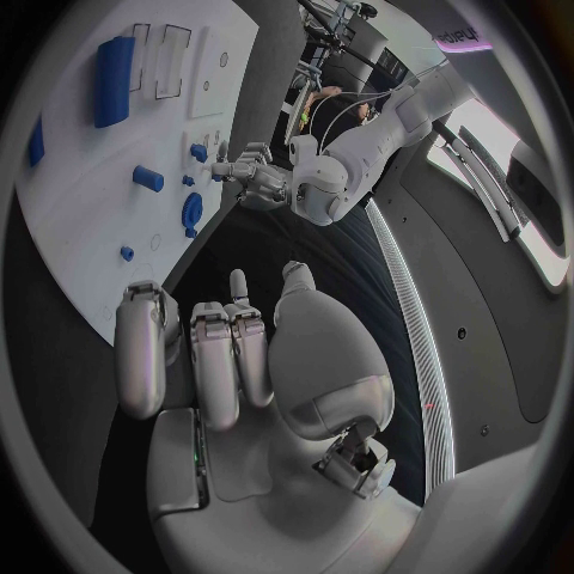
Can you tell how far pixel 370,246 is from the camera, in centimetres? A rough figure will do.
That's 180 centimetres.
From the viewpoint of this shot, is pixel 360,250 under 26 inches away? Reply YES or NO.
NO.
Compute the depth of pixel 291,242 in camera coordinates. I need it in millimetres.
1067 millimetres or so.
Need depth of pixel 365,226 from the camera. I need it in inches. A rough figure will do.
It's about 86 inches away.
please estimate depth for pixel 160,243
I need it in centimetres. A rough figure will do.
Approximately 21 centimetres.
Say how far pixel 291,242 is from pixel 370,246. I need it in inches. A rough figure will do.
About 50 inches, straight-line.
